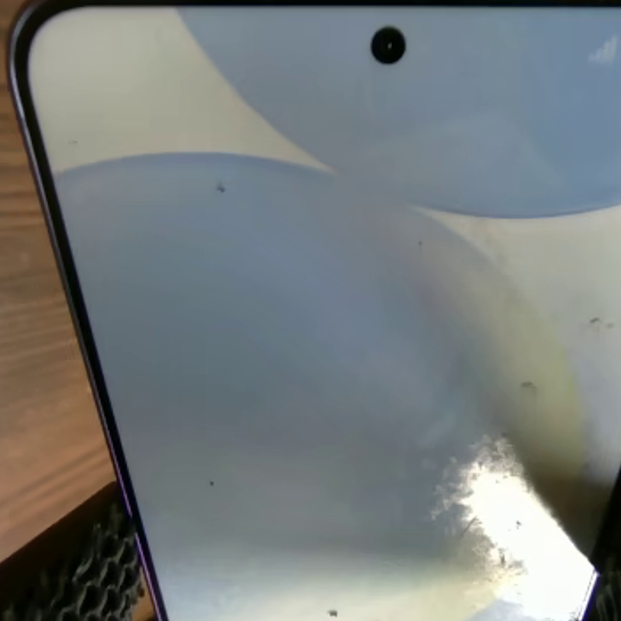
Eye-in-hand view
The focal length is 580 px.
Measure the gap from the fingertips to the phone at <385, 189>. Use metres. 0.058 m.
